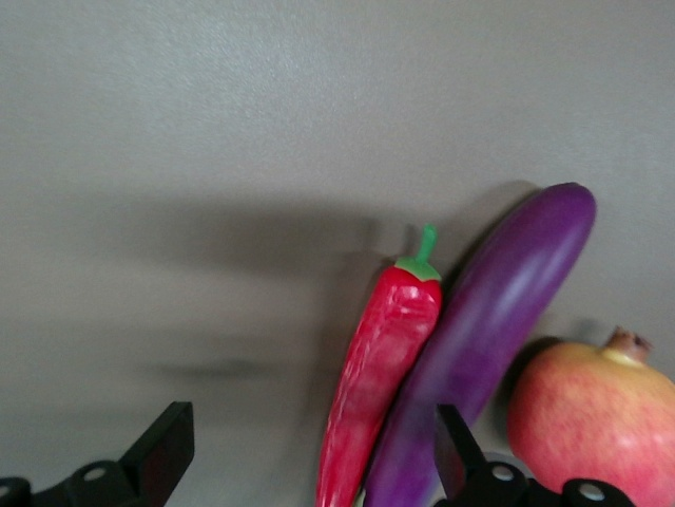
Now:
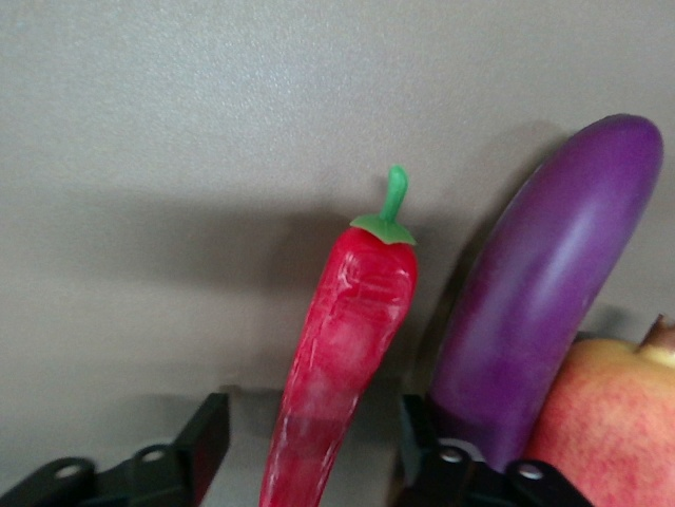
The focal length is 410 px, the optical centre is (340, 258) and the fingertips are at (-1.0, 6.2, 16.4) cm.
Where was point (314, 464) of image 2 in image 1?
[363, 438]
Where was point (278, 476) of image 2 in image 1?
[335, 449]
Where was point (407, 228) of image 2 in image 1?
[434, 267]
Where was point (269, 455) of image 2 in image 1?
[327, 432]
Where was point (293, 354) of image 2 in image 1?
[347, 355]
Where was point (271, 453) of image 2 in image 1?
[329, 430]
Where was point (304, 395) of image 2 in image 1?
[356, 387]
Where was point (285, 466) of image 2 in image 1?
[340, 441]
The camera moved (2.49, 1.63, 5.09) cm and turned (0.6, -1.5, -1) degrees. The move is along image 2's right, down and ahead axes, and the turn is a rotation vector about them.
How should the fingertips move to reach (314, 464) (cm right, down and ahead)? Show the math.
Same point in image 1: (363, 438)
Lens distortion: small
Without the rotation = (363, 438) rotated by (-0.6, 1.5, 1) degrees = (371, 444)
Shift in x = 371 − 314 = 57 px
Pixels from centre = 371 − 340 = 31 px
Depth = (focal length × move right − pixels from centre × move ahead) / shift = (410 × 2.49 − 31 × 5.09) / 57 = (1020.9 − 157.79) / 57 = 863.11 / 57 = 15.1 cm
Right of the camera = (x − centre x) × depth / focal length = (314 − 340) × 15.1 / 410 = -1.0 cm
Down from the camera = (y − centre y) × depth / focal length = (464 − 258) × 15.1 / 410 = 7.6 cm
From the fingertips = (right, down, depth) − fingertips = (-1.0, 7.6, 15.1) − (-1.0, 6.2, 16.4) = (0.0, 1.4, -1.3) cm
Between the fingers? maybe
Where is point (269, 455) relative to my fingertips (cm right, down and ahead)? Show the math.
Same point in image 1: (327, 432)
Lens distortion: small
Without the rotation = (327, 432) rotated by (-0.6, 1.5, 1) degrees = (335, 437)
Shift in x = 335 − 269 = 66 px
Pixels from centre = 335 − 340 = -5 px
Depth = (focal length × move right − pixels from centre × move ahead) / shift = (410 × 2.49 − (-5) × 5.09) / 66 = (1020.9 − (-25.45)) / 66 = 1046.35 / 66 = 15.9 cm
Right of the camera = (x − centre x) × depth / focal length = (269 − 340) × 15.9 / 410 = -2.8 cm
Down from the camera = (y − centre y) × depth / focal length = (455 − 258) × 15.9 / 410 = 7.6 cm
From the fingertips = (right, down, depth) − fingertips = (-2.8, 7.6, 15.9) − (-1.0, 6.2, 16.4) = (-1.8, 1.4, -0.5) cm
Between the fingers? maybe
